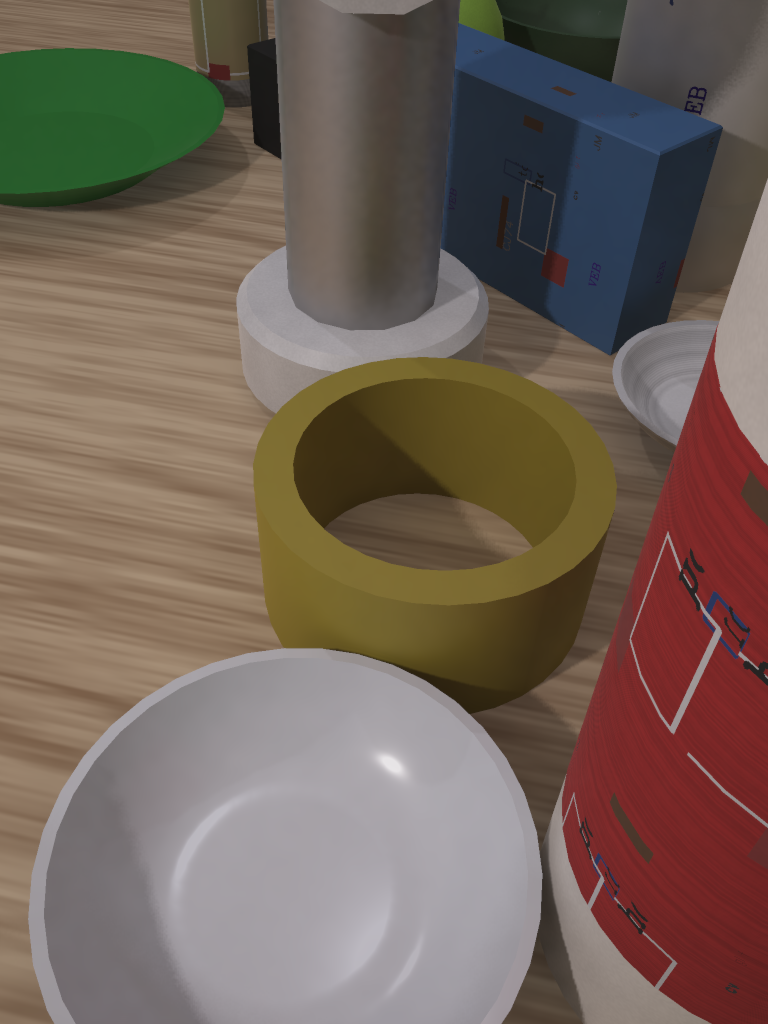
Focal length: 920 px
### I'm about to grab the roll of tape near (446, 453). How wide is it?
95 mm

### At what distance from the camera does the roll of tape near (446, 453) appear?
295 mm

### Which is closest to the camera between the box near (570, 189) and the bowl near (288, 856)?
the bowl

